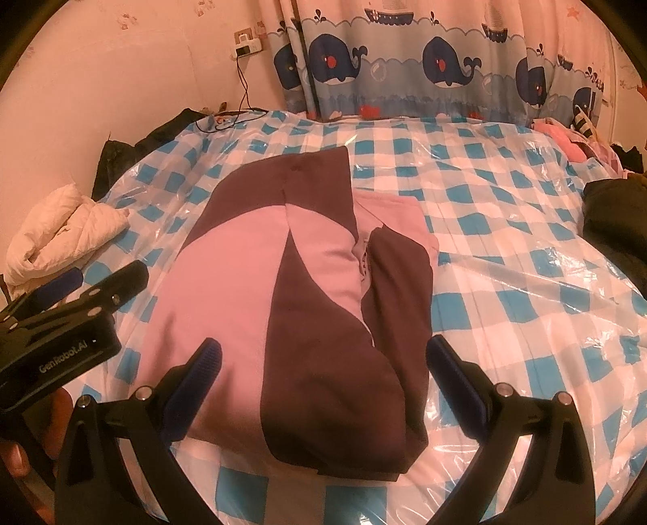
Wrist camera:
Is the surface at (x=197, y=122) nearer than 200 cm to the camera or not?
yes
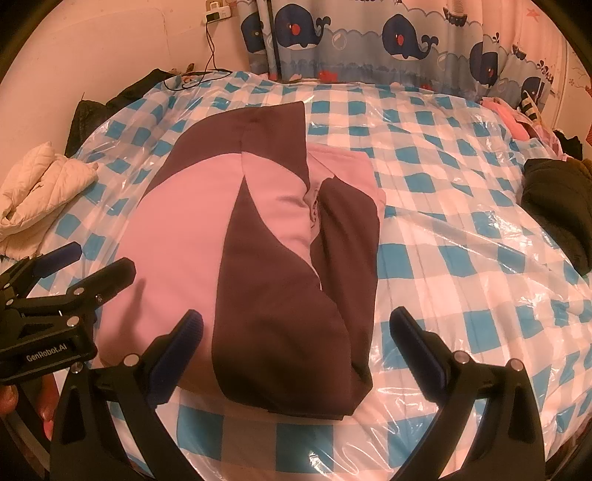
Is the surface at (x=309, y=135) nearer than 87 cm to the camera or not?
yes
